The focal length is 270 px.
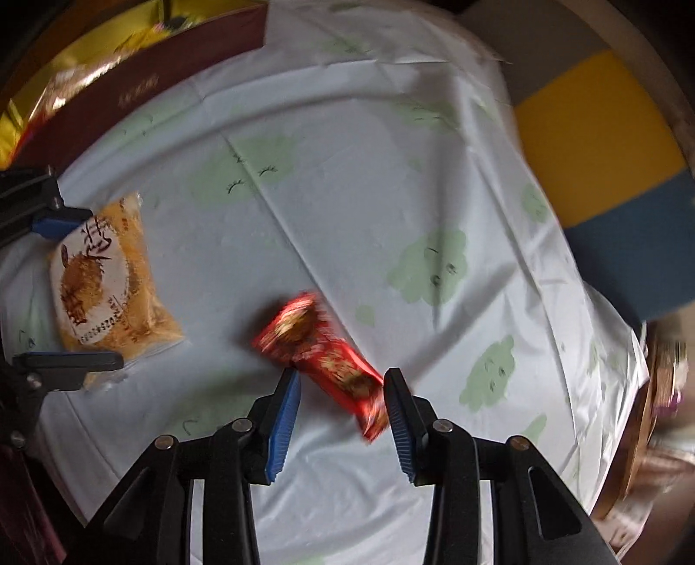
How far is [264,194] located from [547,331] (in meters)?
0.263

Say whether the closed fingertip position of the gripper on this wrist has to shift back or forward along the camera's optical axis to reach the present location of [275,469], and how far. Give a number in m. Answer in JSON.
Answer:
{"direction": "back", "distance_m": 0.059}

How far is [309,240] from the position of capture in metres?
0.142

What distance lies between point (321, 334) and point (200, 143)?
0.142 metres

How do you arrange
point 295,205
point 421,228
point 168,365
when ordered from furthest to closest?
point 421,228, point 295,205, point 168,365

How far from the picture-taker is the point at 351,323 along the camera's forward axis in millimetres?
144

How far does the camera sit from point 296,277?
13.8cm

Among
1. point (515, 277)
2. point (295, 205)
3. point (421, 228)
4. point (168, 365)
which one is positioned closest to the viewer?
point (168, 365)

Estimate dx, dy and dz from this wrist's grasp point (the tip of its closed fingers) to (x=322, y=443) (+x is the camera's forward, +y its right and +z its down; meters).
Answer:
(0.001, -0.011, 0.040)

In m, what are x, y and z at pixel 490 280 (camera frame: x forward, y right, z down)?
(0.179, 0.113, -0.017)

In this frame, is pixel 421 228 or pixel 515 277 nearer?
pixel 421 228

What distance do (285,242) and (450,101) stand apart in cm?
22.0

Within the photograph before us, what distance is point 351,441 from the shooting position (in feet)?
0.444

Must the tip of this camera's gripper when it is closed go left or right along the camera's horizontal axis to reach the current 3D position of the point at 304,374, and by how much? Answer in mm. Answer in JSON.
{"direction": "left", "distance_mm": 20}

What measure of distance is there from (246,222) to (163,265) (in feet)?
0.166

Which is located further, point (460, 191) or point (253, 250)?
point (460, 191)

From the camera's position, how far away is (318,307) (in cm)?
13.5

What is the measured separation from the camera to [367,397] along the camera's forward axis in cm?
12.0

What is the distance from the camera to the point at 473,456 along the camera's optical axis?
60 millimetres

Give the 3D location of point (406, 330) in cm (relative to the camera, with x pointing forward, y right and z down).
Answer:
(15.4, 3.9, 1.7)

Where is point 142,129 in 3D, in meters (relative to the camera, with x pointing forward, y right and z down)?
(0.119, -0.142, -0.124)

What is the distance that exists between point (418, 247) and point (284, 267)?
0.278 ft

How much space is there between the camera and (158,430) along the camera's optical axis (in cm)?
10.4

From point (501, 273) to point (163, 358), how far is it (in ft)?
0.769

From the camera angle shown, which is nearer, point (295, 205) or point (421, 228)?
point (295, 205)

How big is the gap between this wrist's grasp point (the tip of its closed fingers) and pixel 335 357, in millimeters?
16

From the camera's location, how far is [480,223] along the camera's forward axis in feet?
0.593
